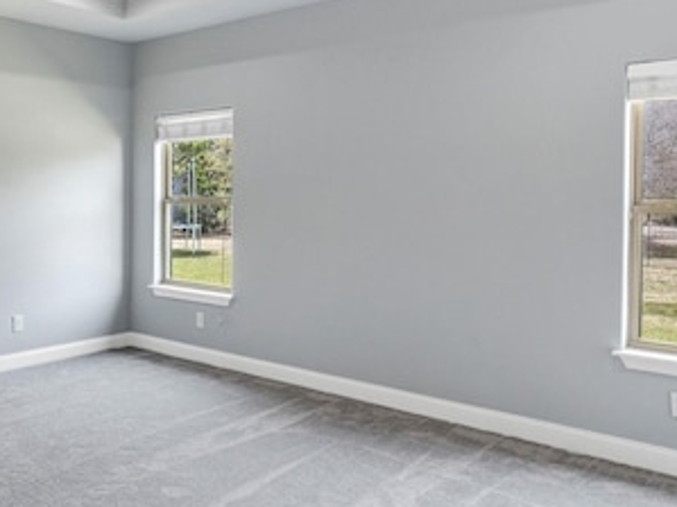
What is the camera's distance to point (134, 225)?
19.9 feet

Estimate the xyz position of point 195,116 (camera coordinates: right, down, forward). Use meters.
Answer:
(-1.16, -1.12, 5.63)

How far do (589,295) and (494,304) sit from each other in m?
0.51

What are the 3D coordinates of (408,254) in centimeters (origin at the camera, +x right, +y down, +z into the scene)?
(41, 0, 468)

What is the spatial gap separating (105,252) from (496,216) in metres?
3.27

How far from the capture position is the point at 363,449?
401 cm

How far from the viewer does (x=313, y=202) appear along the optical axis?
5.05m

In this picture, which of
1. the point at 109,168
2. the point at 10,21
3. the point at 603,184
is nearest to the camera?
the point at 603,184

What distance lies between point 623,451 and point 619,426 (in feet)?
0.40

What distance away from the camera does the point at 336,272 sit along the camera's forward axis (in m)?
4.98

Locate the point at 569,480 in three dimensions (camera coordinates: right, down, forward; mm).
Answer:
(1057, 1073, 3777)

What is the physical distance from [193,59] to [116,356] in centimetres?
253

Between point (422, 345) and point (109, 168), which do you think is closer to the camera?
point (422, 345)

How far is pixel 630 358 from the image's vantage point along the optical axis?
13.1 feet

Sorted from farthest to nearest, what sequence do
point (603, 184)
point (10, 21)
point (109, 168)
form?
1. point (109, 168)
2. point (10, 21)
3. point (603, 184)

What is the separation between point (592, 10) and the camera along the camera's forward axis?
158 inches

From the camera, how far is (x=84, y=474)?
3374mm

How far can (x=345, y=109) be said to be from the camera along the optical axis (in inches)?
191

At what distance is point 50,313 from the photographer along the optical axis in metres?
5.42

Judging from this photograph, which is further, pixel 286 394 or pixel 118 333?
pixel 118 333

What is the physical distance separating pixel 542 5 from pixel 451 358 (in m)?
2.09

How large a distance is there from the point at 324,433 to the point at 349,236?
4.42 feet

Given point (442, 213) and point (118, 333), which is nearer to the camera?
point (442, 213)
